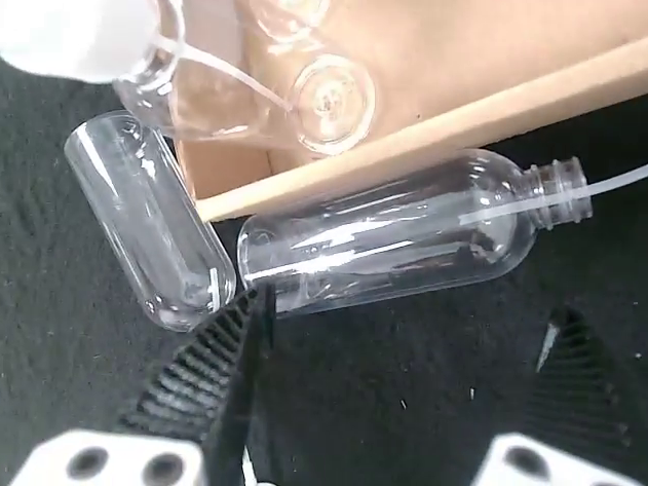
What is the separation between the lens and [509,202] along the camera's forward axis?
0.143 metres

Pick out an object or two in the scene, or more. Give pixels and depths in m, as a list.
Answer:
- box (490, 110): 0.119 m

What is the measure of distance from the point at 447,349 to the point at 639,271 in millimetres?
70

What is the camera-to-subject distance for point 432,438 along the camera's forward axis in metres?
0.189

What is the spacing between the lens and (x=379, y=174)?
0.154 meters

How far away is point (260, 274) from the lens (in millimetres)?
184

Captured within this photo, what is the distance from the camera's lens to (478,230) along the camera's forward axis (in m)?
0.148

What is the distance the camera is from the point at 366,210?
16.6 cm

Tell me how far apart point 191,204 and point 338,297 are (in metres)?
0.084

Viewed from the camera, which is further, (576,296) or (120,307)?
(120,307)

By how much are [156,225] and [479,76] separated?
14.8 cm

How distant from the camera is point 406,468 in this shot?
196 mm

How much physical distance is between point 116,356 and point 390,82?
22.5cm

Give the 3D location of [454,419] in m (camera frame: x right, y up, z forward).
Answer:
(0.051, -0.069, 0.184)

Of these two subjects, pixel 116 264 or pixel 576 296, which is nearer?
pixel 576 296

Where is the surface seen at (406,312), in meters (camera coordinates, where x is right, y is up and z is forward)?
(0.033, -0.028, 0.188)

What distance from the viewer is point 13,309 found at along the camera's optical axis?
334 mm

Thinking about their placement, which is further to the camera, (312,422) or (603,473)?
(312,422)
